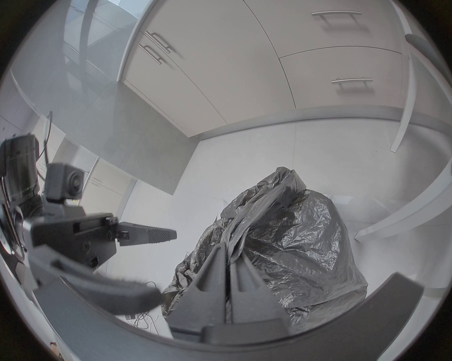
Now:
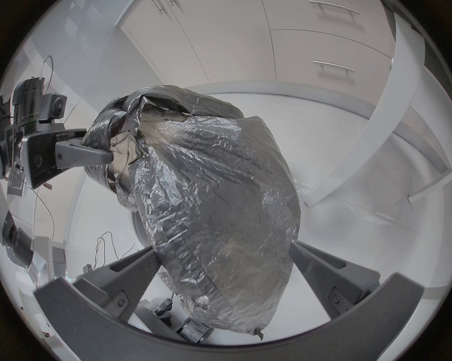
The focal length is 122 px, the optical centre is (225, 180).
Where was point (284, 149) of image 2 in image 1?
[325, 183]
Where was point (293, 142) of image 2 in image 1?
[332, 174]
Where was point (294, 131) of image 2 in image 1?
[329, 160]
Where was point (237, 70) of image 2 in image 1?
[253, 107]
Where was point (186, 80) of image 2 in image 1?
[203, 125]
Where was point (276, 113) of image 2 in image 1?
[304, 143]
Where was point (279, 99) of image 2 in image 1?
[302, 125]
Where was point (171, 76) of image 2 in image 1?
[188, 124]
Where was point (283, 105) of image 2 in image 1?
[308, 131]
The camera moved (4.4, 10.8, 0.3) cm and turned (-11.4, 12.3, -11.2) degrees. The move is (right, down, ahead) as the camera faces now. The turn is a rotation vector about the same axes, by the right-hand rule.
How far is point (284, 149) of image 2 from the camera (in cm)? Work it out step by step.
Match in image 1: (325, 183)
Lens distortion: too large to triangulate
Estimated depth ≈ 40.9 cm
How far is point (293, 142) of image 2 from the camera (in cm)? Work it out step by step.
Match in image 1: (332, 174)
Lens distortion: too large to triangulate
Estimated depth ≈ 40.6 cm
